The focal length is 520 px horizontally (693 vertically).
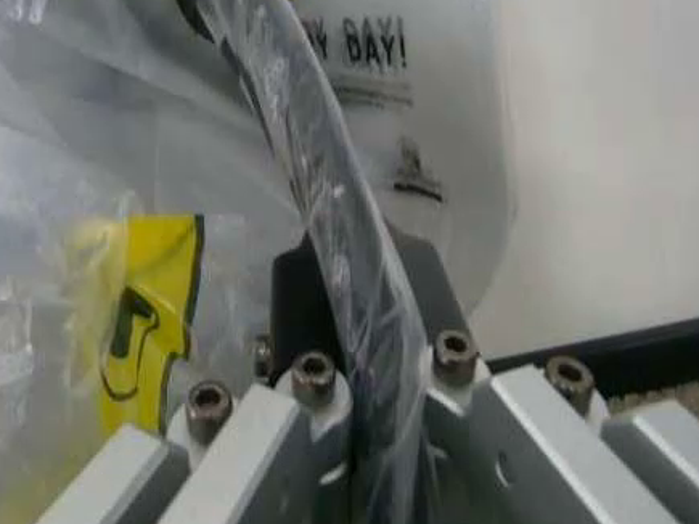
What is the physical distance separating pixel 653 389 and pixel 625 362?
0.030m

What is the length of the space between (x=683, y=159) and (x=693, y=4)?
86 millimetres

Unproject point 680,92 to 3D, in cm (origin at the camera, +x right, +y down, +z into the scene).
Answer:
(22.4, -8.8, 38.0)

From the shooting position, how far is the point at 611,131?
1.293 feet

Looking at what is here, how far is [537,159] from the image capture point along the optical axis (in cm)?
40.5

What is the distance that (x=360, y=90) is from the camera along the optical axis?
0.326 meters

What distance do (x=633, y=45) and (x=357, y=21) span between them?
0.196 m

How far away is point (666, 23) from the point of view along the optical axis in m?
0.360

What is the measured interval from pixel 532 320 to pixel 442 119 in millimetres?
232

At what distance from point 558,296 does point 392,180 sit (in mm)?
193

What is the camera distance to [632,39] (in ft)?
1.197

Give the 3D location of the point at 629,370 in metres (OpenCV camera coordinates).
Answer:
(0.238, 0.069, 0.482)

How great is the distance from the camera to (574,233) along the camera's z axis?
0.432m

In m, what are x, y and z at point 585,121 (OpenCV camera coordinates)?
(0.167, -0.076, 0.391)

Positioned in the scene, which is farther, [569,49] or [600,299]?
[600,299]

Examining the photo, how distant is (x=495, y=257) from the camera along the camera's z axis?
0.298m

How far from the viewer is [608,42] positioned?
366mm

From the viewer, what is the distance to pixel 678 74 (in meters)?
0.375

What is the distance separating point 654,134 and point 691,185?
46mm
